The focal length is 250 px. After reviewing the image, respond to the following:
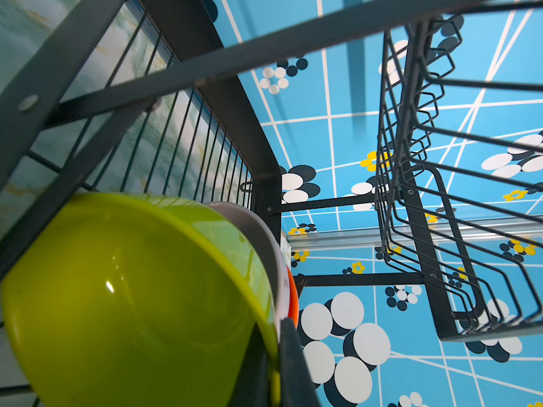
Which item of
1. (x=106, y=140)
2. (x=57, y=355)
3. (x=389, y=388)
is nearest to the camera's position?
(x=106, y=140)

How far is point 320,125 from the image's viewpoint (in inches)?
15.20

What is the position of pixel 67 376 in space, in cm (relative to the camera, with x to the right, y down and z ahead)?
(-8.8, 6.9, 10.8)

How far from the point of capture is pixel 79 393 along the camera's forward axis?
0.354 feet

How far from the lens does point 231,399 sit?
63mm

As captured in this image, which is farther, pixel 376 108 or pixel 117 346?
pixel 376 108

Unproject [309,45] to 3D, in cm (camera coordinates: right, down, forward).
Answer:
(1.0, -3.9, 6.5)

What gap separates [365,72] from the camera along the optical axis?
1.037 ft

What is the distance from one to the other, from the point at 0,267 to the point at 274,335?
0.077 meters

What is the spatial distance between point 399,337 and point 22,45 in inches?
26.92

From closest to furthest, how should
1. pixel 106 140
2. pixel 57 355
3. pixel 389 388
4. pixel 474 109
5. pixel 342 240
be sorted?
pixel 106 140
pixel 57 355
pixel 474 109
pixel 389 388
pixel 342 240

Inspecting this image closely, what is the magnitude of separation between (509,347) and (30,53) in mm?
769

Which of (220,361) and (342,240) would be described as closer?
(220,361)

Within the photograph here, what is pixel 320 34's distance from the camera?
0.065 metres

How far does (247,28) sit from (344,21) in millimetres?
260

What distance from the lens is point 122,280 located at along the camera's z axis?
12.8cm

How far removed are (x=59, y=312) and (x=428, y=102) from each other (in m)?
0.407

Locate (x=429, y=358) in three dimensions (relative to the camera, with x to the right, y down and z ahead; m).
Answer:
(0.313, 0.287, 0.521)

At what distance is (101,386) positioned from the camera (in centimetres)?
11.4

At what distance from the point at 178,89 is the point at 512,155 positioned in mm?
551

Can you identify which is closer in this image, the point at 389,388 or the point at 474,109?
the point at 474,109

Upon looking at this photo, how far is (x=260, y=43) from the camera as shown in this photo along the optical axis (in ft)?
0.231

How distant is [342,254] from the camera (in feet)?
2.184
